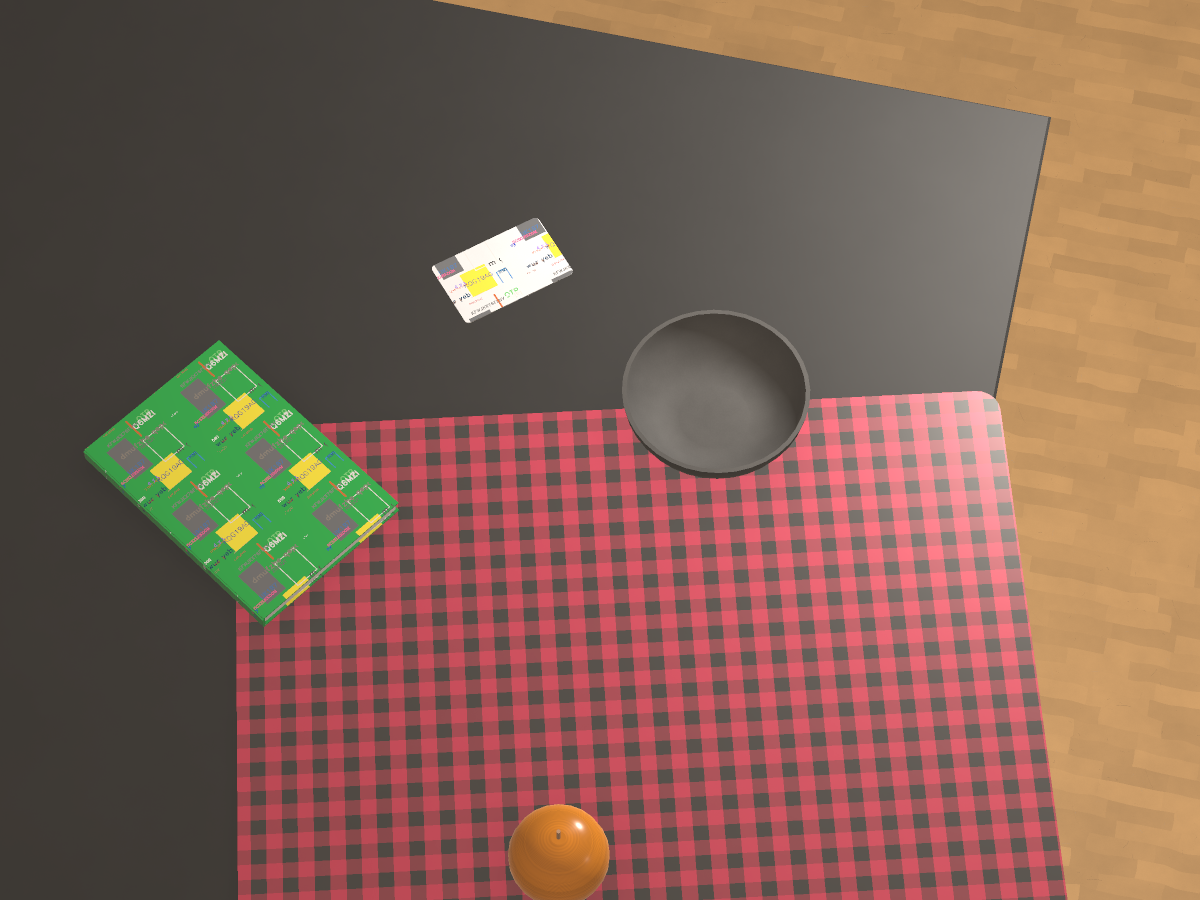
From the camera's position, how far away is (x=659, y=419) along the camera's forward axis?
2229 millimetres

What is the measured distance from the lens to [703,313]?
2230 millimetres

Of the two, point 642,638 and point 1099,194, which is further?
point 1099,194

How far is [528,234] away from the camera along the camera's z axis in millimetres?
2310

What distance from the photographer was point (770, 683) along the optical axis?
7.021 ft

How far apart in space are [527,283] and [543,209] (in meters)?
0.063

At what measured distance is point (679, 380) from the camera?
2.245m

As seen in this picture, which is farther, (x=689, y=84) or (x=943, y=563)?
(x=689, y=84)

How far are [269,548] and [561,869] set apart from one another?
317 mm

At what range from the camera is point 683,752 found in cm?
211.6

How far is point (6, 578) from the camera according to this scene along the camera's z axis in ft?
7.146

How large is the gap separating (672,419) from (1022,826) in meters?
0.370

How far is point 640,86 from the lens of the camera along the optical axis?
2.374 m

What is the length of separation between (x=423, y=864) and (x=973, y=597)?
40.8 cm

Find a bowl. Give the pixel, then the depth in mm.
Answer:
(715,393), 2241 mm

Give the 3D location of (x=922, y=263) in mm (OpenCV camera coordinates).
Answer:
(228, -132, 2301)

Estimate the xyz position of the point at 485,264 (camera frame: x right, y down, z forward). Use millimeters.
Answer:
(-81, -131, 2298)

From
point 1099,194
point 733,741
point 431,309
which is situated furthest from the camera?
point 1099,194
